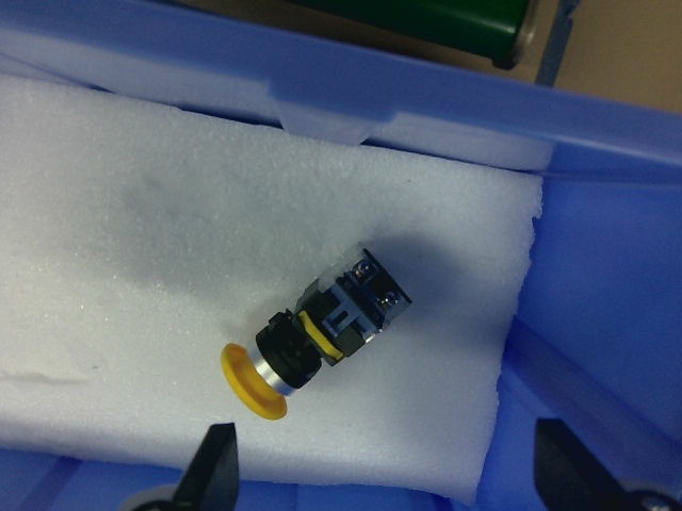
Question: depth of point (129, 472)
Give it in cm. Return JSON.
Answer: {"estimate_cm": 23.7}

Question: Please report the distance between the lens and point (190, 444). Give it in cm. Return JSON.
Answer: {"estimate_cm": 23.8}

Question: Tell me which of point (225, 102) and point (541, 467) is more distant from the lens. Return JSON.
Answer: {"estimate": "point (225, 102)"}

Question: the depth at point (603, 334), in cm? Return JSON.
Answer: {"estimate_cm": 17.8}

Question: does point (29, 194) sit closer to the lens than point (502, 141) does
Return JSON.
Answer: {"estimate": false}

